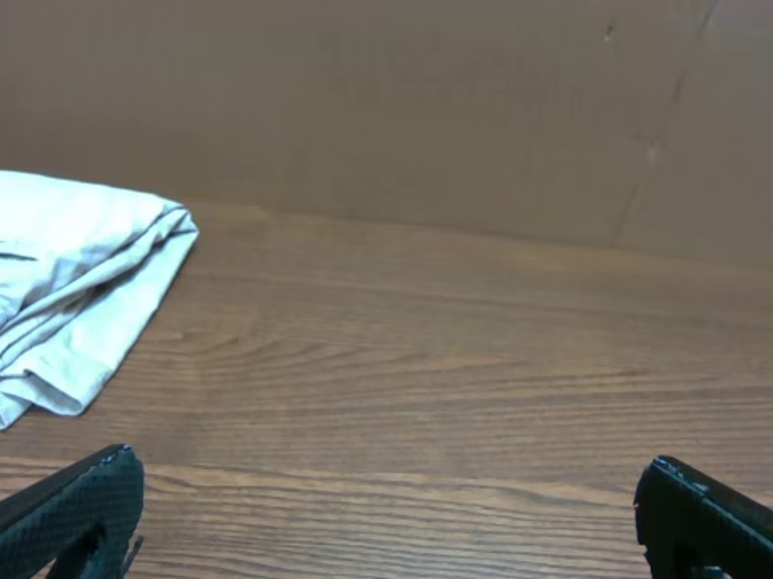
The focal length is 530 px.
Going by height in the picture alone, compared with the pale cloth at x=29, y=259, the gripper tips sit lower.
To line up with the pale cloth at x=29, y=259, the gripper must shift left.
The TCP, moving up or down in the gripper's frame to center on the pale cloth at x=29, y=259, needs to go 0.06 m down.
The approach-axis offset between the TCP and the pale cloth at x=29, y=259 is 0.25 m.
